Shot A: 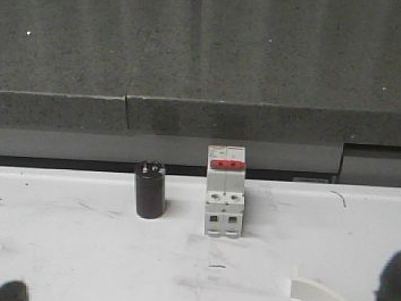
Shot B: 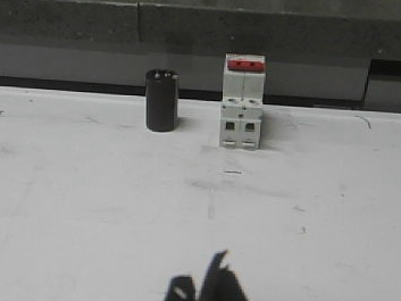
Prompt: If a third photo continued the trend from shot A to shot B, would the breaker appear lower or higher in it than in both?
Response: higher

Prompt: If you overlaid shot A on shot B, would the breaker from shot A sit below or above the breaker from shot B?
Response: below

